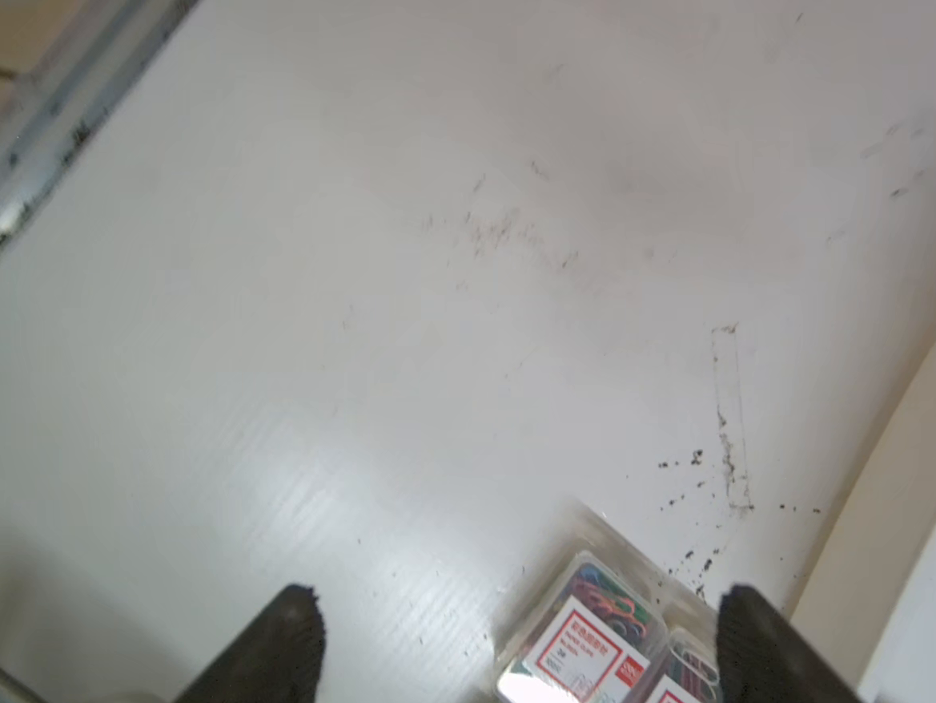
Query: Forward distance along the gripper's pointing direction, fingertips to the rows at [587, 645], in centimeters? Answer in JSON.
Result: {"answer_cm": 8.5}
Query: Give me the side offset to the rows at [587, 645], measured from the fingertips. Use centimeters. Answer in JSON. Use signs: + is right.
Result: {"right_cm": 2.8}
